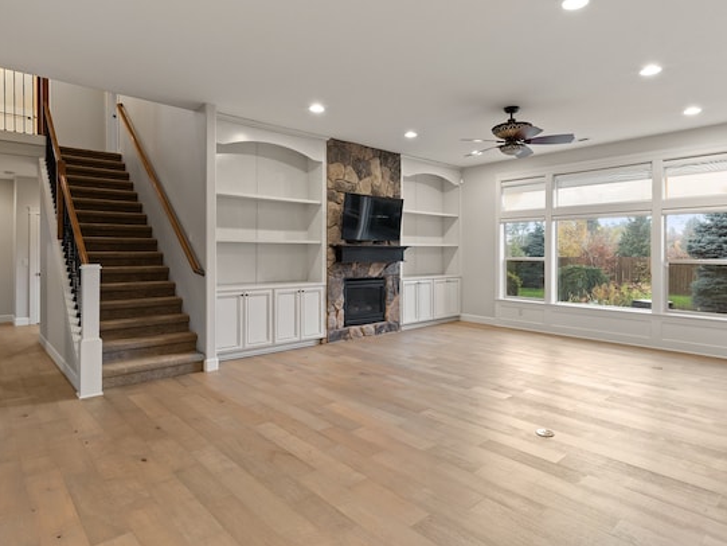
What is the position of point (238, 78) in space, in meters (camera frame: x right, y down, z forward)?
(-1.19, -1.86, 4.13)

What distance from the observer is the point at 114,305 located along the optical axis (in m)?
5.04

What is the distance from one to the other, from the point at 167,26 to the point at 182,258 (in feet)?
9.86

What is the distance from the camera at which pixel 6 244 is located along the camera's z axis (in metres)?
8.44

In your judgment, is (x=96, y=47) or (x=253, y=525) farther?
(x=96, y=47)

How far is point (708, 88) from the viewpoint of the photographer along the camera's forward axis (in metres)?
4.29

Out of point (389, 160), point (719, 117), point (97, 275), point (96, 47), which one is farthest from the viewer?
point (389, 160)

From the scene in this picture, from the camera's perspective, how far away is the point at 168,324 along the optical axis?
5247 millimetres

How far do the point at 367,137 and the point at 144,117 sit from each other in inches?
137

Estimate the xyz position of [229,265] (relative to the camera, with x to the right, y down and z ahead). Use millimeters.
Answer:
(-1788, -106, 5843)

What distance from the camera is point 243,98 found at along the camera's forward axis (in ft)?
15.5

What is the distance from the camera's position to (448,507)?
2.35 meters

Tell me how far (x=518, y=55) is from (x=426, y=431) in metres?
3.08

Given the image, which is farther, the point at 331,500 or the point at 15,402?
the point at 15,402

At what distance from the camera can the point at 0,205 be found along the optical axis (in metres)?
8.38

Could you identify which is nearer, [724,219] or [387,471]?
[387,471]

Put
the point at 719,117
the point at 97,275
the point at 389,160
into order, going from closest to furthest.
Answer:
the point at 97,275, the point at 719,117, the point at 389,160

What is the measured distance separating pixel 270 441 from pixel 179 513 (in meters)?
0.89

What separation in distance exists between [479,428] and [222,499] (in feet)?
6.20

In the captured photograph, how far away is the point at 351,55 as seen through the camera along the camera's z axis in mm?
3609

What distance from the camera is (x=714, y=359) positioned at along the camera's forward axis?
5557mm

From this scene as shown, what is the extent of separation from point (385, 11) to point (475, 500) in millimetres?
3053

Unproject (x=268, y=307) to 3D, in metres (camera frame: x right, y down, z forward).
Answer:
(-1.24, 0.44, 5.74)
